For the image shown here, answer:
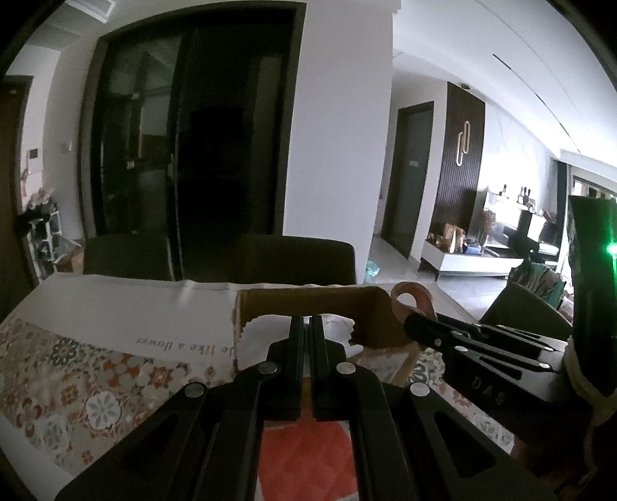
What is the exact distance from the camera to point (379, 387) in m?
0.07

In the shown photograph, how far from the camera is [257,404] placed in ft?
0.21

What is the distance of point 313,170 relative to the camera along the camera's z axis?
1333 mm

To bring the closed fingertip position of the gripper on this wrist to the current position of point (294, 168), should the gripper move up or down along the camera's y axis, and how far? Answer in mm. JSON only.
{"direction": "up", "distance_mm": 583}

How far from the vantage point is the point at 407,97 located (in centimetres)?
258.0

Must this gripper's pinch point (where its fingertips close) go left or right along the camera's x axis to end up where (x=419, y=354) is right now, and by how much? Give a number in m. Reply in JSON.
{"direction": "right", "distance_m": 0.151}

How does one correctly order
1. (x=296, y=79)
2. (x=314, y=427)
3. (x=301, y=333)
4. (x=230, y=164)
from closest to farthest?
1. (x=301, y=333)
2. (x=314, y=427)
3. (x=296, y=79)
4. (x=230, y=164)

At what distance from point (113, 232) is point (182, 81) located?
1.22 meters

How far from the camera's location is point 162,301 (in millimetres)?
523

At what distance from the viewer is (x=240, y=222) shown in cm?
154.6

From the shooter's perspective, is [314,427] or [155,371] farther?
[155,371]

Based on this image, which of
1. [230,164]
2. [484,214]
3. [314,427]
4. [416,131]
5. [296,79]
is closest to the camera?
[314,427]

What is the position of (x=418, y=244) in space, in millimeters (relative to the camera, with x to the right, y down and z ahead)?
(1408, -220, 2717)

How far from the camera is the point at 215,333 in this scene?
1.498 ft

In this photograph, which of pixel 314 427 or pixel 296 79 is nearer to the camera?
pixel 314 427

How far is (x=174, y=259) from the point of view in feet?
5.09

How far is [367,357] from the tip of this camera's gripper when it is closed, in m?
0.15

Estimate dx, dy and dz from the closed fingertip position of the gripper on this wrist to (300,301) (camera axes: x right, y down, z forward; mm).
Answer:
(-8, 28, 238)

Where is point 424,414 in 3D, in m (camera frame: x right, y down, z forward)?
(0.036, 0.047, 0.055)

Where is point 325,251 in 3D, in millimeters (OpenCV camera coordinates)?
(59, -32, 708)

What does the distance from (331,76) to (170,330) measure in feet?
4.85

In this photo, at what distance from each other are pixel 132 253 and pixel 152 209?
99.1 centimetres

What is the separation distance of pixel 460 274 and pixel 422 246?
1.896 ft

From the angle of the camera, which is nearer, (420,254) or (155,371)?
(155,371)

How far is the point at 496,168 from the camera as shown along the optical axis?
2.21 meters

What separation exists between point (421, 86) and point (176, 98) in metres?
2.91

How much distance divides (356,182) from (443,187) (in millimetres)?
1572
